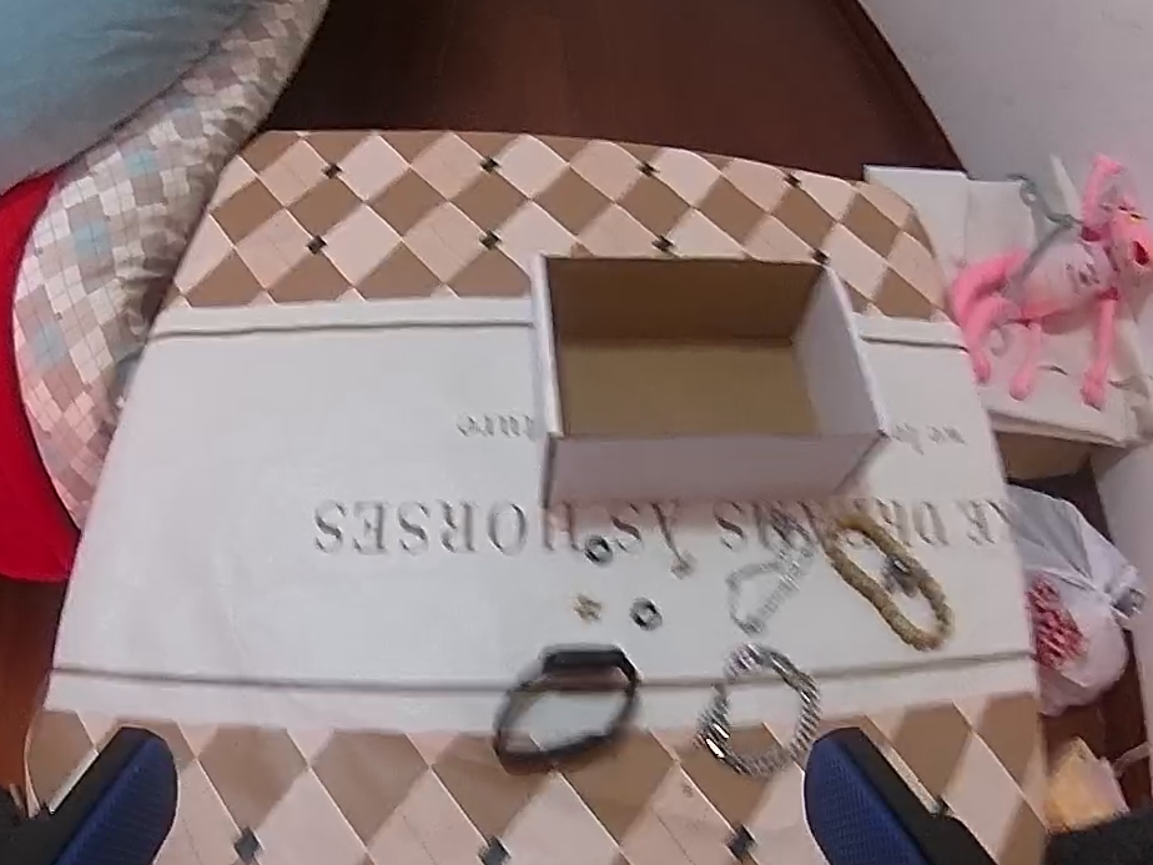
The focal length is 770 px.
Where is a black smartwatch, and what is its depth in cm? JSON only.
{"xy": [567, 667], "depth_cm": 37.3}
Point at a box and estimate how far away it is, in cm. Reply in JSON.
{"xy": [684, 380], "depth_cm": 45.5}
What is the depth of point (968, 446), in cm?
43.8
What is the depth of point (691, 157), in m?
0.551
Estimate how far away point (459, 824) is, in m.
0.346
